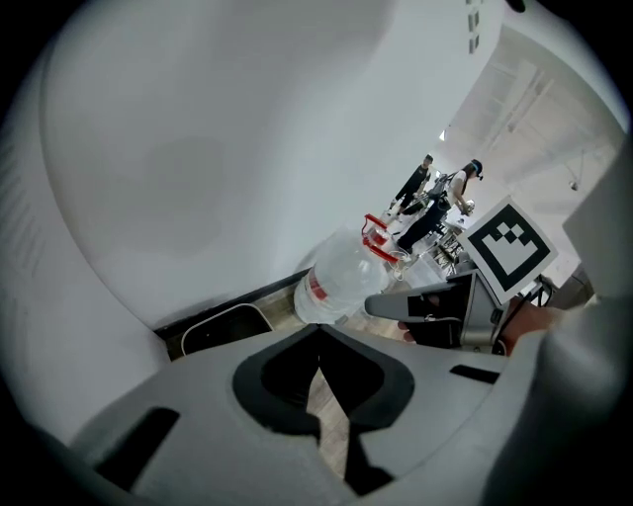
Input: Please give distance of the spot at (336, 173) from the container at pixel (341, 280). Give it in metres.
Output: 0.339 m
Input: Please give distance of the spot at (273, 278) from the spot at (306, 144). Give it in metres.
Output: 0.511 m
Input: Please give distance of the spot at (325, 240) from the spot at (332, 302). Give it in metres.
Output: 0.266 m
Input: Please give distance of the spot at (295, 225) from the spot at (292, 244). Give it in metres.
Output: 0.091 m
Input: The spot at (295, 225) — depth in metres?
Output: 0.428 m
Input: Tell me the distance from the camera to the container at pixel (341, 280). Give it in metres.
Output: 0.508 m
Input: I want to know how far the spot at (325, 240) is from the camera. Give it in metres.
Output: 0.651 m
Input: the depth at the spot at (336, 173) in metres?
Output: 0.362 m
